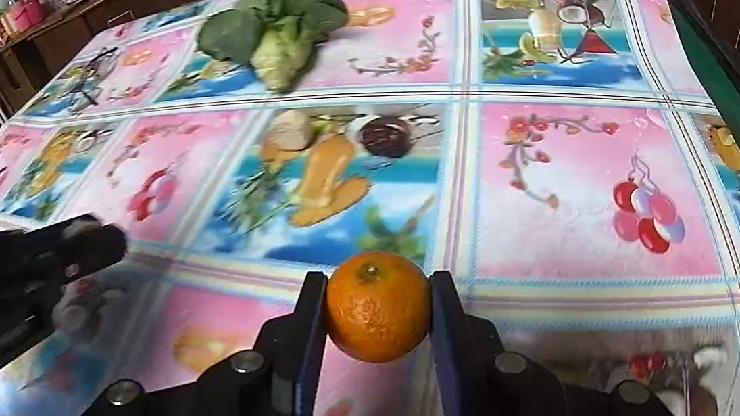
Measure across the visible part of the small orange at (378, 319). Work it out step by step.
True span ≈ 3.1 cm
Endpoints: (378, 251), (378, 362)
Apparent span = 362 - 251 = 111 px
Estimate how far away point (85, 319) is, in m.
0.175
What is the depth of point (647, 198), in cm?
17.3
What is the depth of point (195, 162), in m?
0.253
